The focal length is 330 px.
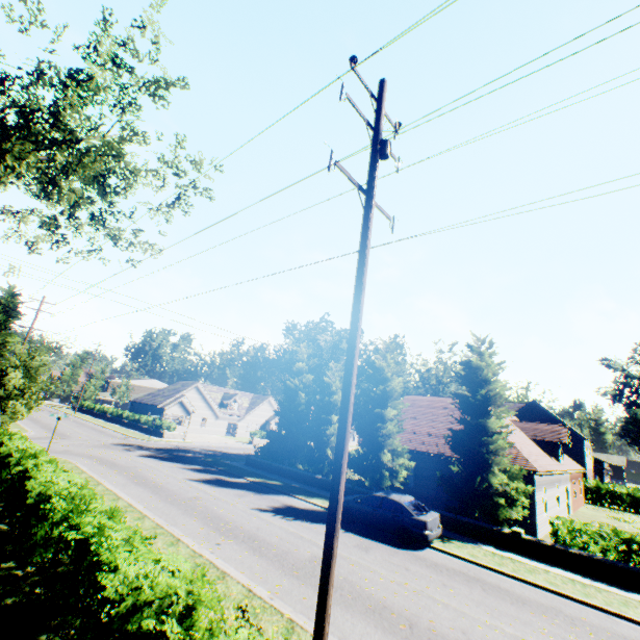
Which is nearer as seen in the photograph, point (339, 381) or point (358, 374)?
point (339, 381)

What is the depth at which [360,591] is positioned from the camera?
372 inches

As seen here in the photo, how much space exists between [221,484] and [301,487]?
5.25 metres

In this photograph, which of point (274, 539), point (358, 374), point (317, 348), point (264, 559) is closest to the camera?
point (264, 559)

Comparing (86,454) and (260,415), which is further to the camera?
(260,415)

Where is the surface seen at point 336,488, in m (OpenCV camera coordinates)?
(0.26, 2.60, 5.14)

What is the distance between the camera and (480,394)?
18.2 metres

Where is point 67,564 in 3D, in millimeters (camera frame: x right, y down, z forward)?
(-5560, 5398, 7396)

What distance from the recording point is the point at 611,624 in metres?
9.64

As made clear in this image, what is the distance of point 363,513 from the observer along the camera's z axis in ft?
50.6

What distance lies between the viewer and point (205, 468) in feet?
80.1

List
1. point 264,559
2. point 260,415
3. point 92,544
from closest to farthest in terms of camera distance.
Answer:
point 92,544 → point 264,559 → point 260,415

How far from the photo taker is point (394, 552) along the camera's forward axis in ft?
42.6

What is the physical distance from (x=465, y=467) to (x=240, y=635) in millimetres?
17210

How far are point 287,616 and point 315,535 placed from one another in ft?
20.7

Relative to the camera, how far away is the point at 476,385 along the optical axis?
1927cm

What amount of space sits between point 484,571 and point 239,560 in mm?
8963

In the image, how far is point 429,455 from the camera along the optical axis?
2218 cm

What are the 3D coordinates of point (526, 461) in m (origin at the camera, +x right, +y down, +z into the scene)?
(11.89, 8.19, 19.17)

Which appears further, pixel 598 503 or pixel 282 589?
pixel 598 503

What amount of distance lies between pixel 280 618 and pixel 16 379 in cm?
2064

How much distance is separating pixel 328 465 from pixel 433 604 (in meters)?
15.7

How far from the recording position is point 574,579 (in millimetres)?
12574
